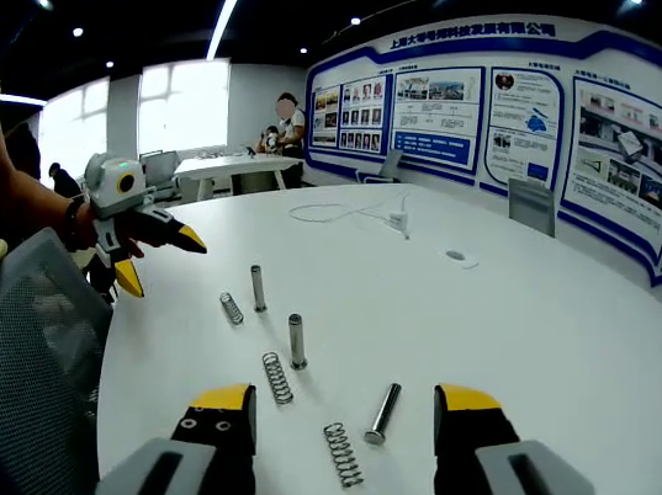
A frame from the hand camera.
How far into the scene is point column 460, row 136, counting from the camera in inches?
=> Judging by eye, point column 460, row 136 is 80.2 in from the camera.
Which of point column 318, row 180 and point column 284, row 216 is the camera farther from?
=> Looking at point column 318, row 180 and point column 284, row 216, the one further back is point column 318, row 180.
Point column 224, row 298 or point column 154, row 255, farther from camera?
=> Between point column 224, row 298 and point column 154, row 255, the greater distance from the camera belongs to point column 154, row 255.
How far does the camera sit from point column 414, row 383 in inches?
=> The photo places point column 414, row 383 at a depth of 8.2 in.
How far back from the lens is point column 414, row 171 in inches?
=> Point column 414, row 171 sits 103.8 in from the camera.
